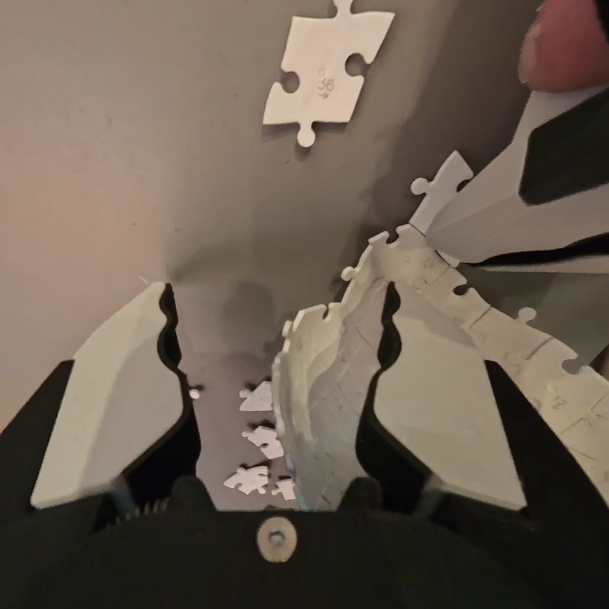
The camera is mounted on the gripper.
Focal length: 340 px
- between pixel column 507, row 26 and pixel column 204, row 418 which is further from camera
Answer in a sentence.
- Measured from the camera, the farther of pixel column 507, row 26 and pixel column 204, row 418 is pixel column 204, row 418.
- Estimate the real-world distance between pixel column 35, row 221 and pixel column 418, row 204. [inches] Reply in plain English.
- Straight-line distance, pixel column 35, row 221 to pixel column 418, row 204: 6 inches.
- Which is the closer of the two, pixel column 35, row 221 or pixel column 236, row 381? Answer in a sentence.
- Weighing pixel column 35, row 221 against pixel column 236, row 381 for camera distance, the nearer is pixel column 35, row 221.
